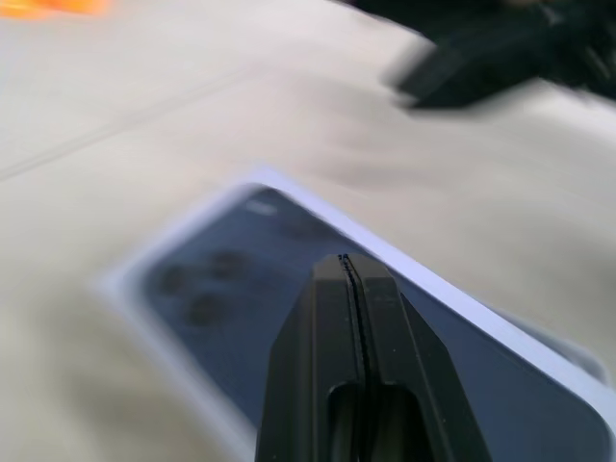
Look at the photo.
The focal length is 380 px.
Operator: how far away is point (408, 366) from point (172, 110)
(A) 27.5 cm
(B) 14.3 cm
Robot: A
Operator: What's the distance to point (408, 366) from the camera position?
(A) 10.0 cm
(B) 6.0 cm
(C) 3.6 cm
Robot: B
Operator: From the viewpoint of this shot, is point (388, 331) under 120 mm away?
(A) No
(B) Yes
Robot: B
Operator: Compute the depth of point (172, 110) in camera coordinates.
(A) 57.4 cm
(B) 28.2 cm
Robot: B
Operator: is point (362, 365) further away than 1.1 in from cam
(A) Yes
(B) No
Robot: A
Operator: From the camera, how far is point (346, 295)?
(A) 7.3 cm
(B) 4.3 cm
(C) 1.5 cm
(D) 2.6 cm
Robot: A
